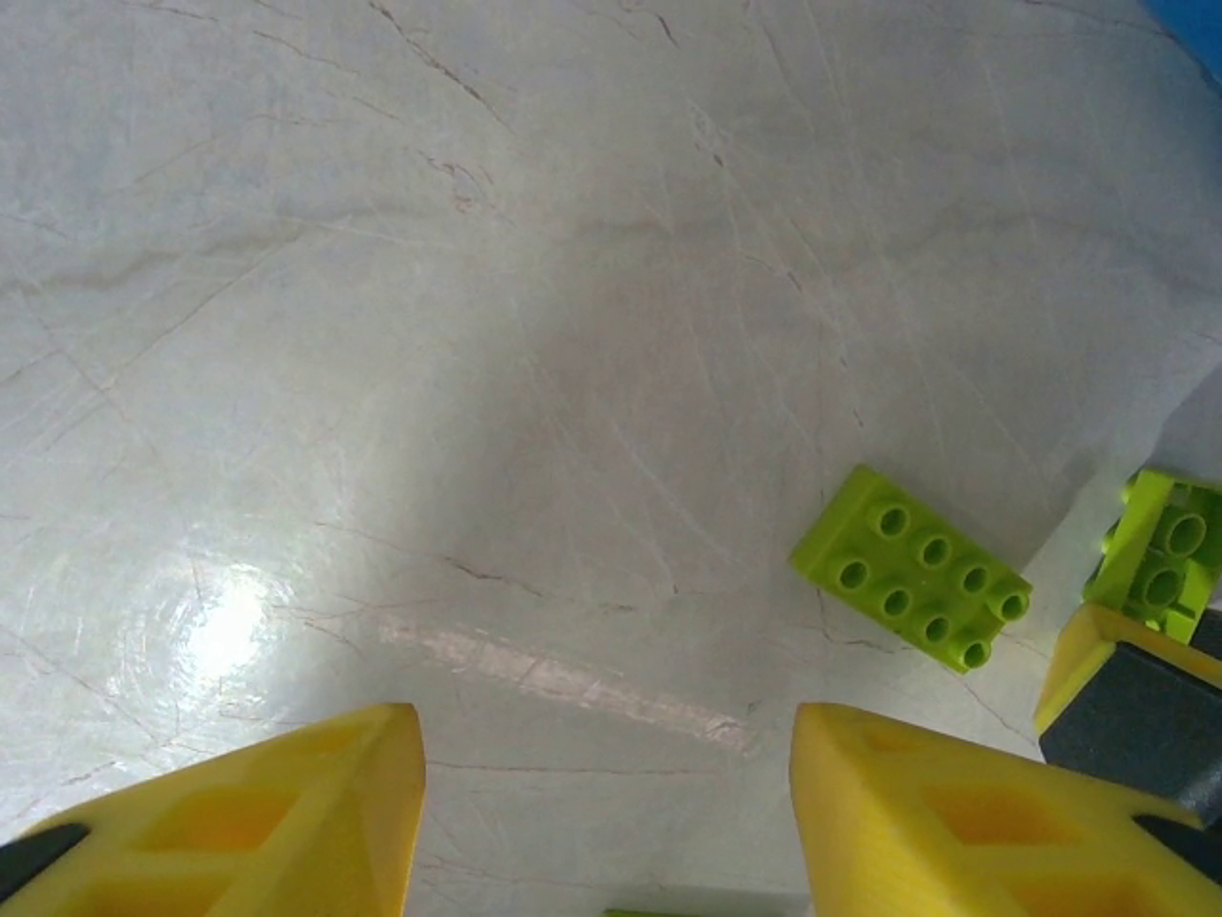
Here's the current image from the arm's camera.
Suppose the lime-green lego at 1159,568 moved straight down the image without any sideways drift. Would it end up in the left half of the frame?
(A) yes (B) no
B
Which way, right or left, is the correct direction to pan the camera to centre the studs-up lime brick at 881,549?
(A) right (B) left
A
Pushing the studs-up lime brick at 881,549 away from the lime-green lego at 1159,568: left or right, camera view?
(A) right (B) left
B
